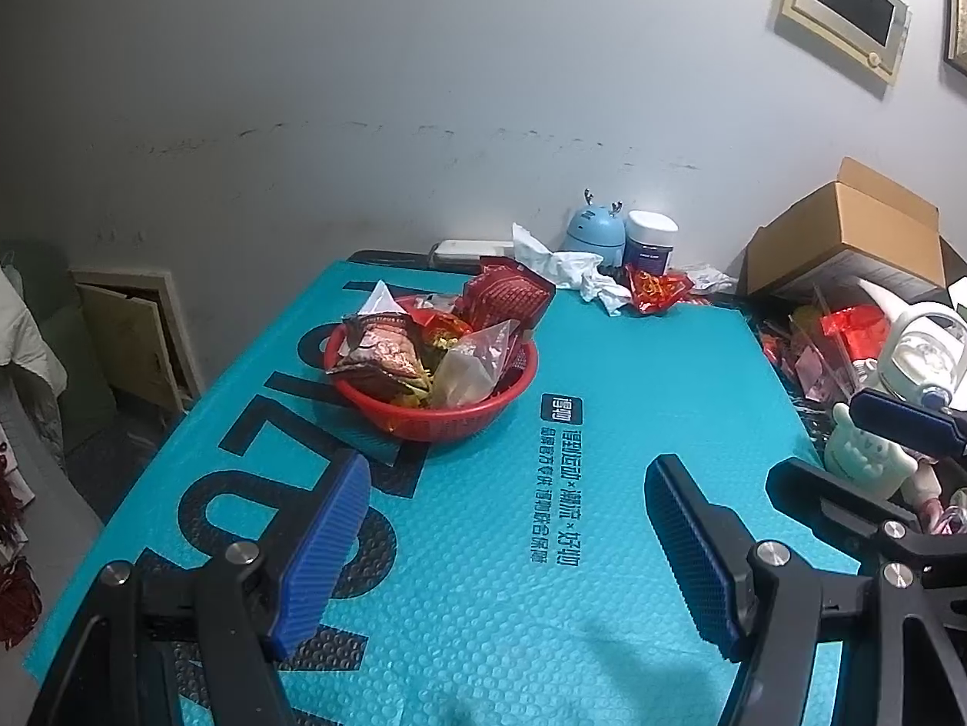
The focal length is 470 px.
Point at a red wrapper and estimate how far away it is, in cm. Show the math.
Position in the image: (656, 294)
Edge pixels: (630, 289), (684, 296)
Apparent size = √((684 − 630)² + (296 − 289)²) = 54 px
True size ≈ 7.0 cm
Distance = focal length × true size ÷ apparent size = 470 × 7.0 ÷ 54 = 60.9 cm
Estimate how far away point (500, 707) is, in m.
0.20
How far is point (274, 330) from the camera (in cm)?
48.1
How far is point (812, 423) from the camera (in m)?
0.43
